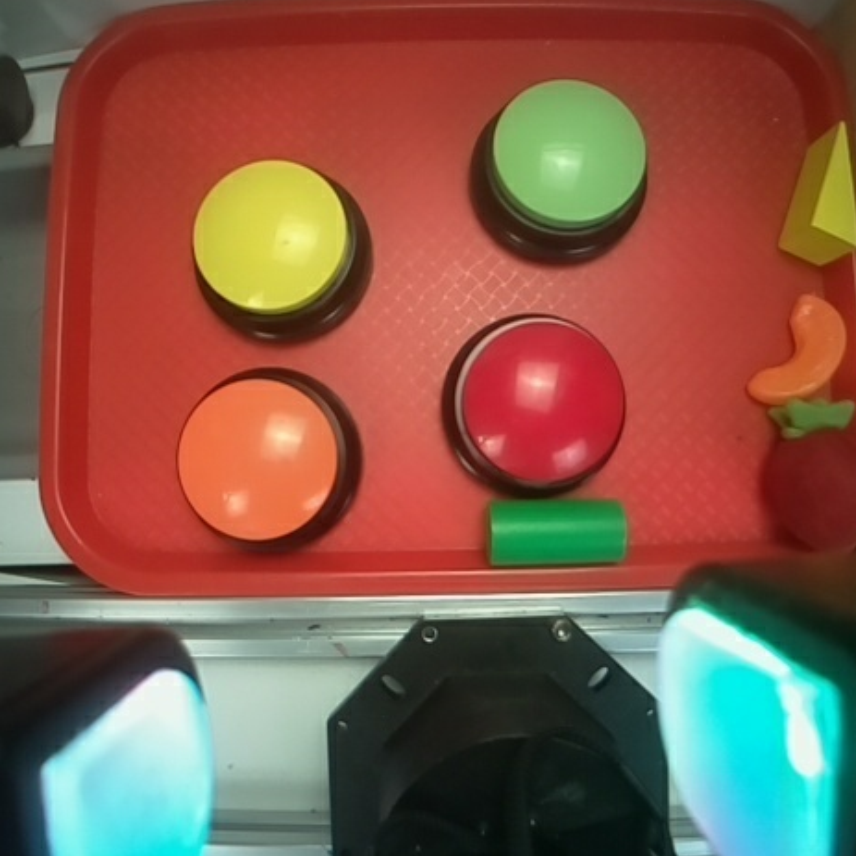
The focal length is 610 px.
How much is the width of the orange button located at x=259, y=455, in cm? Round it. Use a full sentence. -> The width across the orange button located at x=259, y=455 works out to 7 cm.
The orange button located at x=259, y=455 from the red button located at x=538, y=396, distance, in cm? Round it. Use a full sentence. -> The segment joining the orange button located at x=259, y=455 and the red button located at x=538, y=396 has a length of 12 cm.
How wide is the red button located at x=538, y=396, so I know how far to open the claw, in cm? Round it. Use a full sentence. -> The estimated width of the red button located at x=538, y=396 is 7 cm.
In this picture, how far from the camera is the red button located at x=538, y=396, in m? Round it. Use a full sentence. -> The red button located at x=538, y=396 has a depth from the camera of 0.26 m.
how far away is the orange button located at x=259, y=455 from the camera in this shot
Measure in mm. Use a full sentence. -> The orange button located at x=259, y=455 is at a depth of 261 mm.
